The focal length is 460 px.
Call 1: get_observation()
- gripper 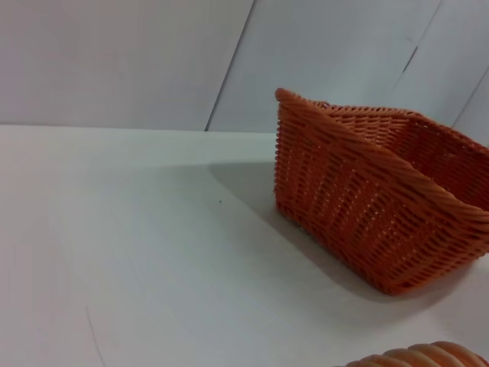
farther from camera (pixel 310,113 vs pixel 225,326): pixel 310,113
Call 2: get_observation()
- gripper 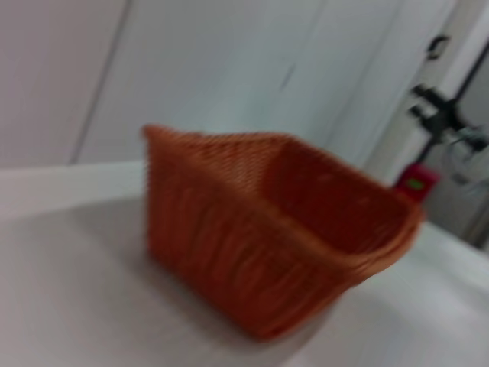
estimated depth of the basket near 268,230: 30.5 cm
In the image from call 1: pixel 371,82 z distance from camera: 75.3 cm
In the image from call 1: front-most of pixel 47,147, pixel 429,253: pixel 429,253
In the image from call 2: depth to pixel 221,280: 35.1 cm
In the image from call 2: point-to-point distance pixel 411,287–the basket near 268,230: 36.5 cm
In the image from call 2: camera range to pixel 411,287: 59.4 cm
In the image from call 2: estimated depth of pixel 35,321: 28.8 cm
